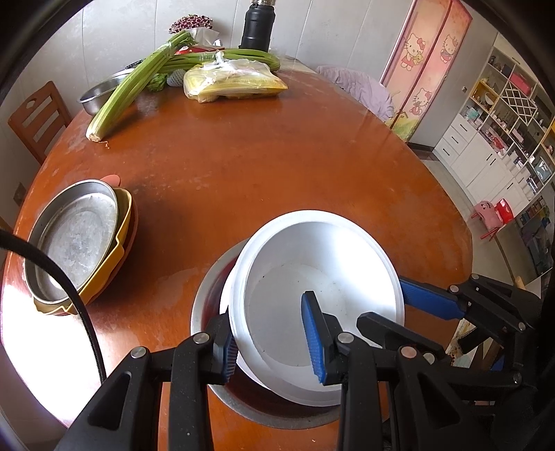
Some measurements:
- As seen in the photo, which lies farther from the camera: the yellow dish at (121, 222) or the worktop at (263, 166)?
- I'd go with the worktop.
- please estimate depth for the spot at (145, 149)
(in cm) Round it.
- It's about 25 cm away.
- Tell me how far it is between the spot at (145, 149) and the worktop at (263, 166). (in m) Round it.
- Approximately 0.18 m.
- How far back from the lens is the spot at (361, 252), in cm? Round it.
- Roughly 13 cm.
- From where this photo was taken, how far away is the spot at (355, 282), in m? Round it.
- About 0.14 m from the camera.
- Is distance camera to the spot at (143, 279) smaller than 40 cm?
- yes
